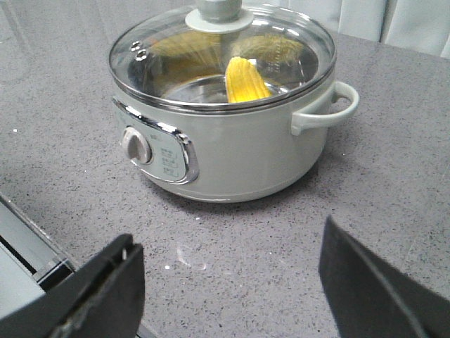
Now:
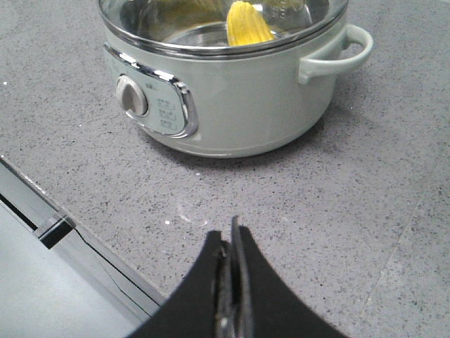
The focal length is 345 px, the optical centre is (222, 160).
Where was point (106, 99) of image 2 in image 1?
[111, 146]
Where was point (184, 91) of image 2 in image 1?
[186, 141]
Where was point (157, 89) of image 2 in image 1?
[160, 140]
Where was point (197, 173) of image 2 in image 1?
[197, 217]
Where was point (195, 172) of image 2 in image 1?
[195, 217]
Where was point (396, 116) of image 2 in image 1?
[387, 162]
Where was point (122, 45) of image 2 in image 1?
[129, 100]
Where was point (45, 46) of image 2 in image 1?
[54, 95]
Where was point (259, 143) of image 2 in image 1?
[256, 189]
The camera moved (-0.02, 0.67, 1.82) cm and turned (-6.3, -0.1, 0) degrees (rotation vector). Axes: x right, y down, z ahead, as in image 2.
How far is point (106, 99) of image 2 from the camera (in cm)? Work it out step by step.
Same point in image 1: (111, 146)
Lens distortion: small
With the camera's turn undone = (111, 146) rotated by (6.3, 0.1, 0) degrees = (110, 108)
Parallax in y = 108 − 99 = 9 px, too small to triangulate
Depth by eye ≈ 45.4 cm
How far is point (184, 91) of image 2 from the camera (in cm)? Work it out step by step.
Same point in image 1: (186, 141)
Lens distortion: small
With the camera's turn undone = (186, 141) rotated by (6.3, 0.1, 0) degrees = (186, 103)
Parallax in y = 103 − 91 = 12 px
Pixels from centre = 103 − 160 = -57 px
Depth = (focal length × move down − pixels from centre × move ahead) / parallax = (345 × 0.67 − (-57) × 1.82) / 12 = (231.15 − (-103.74)) / 12 = 334.89 / 12 = 27.9 cm
